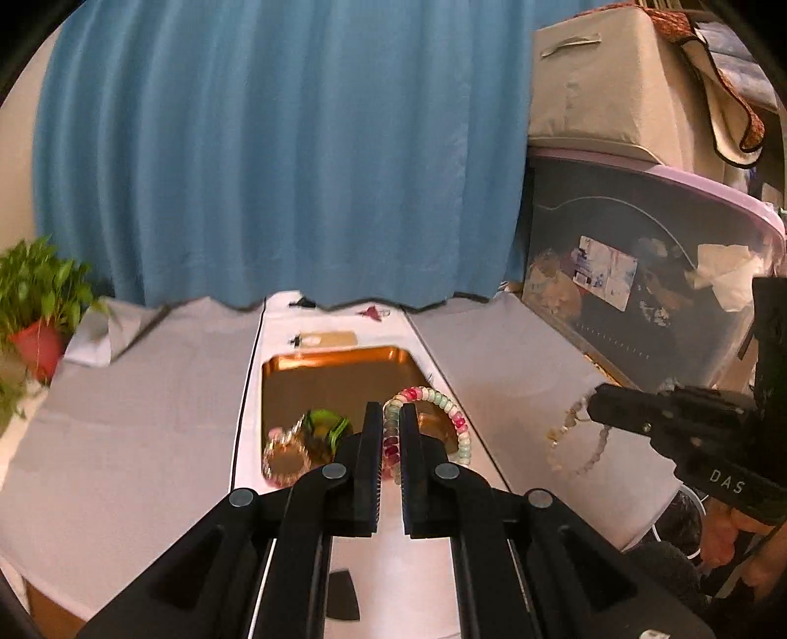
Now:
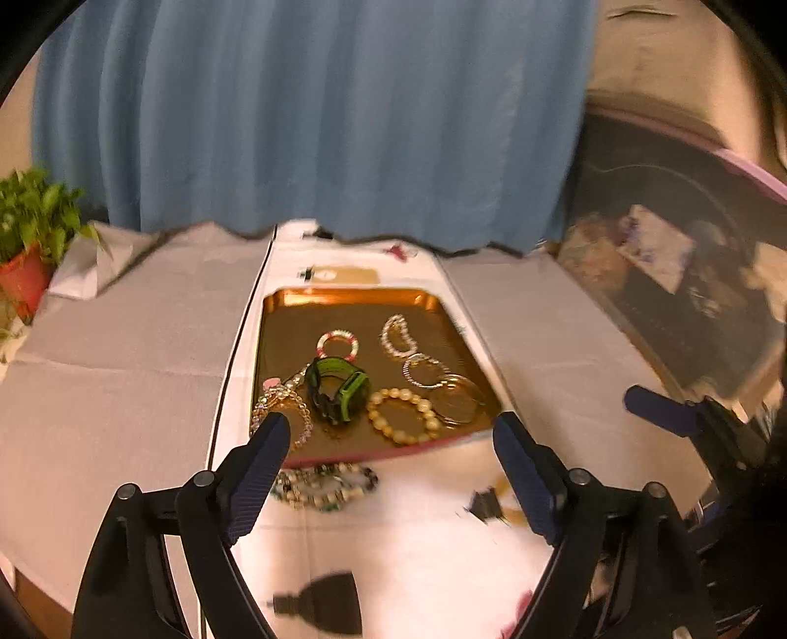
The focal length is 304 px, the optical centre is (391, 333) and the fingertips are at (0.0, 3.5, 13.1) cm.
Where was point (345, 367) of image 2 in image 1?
[332, 415]
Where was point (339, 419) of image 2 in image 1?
[331, 456]
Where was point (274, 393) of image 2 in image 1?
[278, 440]
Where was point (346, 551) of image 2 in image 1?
[354, 552]
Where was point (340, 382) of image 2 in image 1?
[329, 427]
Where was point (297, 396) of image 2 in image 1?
[296, 442]
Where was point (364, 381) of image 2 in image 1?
[347, 425]
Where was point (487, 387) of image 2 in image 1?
[451, 420]
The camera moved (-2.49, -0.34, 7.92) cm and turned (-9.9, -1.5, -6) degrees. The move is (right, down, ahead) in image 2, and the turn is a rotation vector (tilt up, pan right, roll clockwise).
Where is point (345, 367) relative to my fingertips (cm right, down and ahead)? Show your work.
In image 1: (332, 415)
Lens distortion: too large to triangulate
Depth ≈ 31.2 cm
Right of the camera = (x − centre x) × depth / focal length = (345 − 391) × 31.2 / 304 = -4.7 cm
Down from the camera = (y − centre y) × depth / focal length = (367 − 333) × 31.2 / 304 = 3.5 cm
Offset = (right, down, depth) − fingertips = (-4.7, 3.5, 31.2) − (0.0, 3.5, 13.1) = (-4.7, 0.0, 18.1) cm
Is that point where the fingertips would close? no
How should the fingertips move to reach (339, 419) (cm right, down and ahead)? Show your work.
In image 1: (331, 456)
Lens distortion: too large to triangulate
Depth ≈ 27.5 cm
Right of the camera ≈ -4.8 cm
Down from the camera ≈ 8.0 cm
Offset = (right, down, depth) − fingertips = (-4.8, 8.0, 27.5) − (0.0, 3.5, 13.1) = (-4.8, 4.5, 14.4) cm
Is that point where the fingertips would close? no
